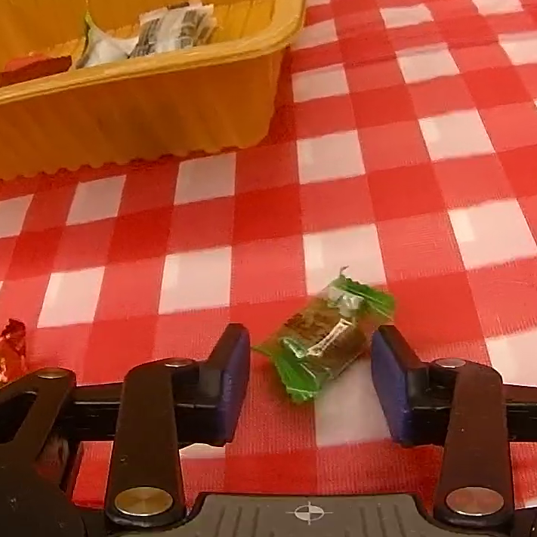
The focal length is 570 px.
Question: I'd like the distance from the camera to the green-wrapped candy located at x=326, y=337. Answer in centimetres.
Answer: Approximately 15.5 centimetres

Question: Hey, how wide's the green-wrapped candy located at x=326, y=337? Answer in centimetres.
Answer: Approximately 2.2 centimetres

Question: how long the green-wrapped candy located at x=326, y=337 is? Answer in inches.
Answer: Approximately 1.6 inches

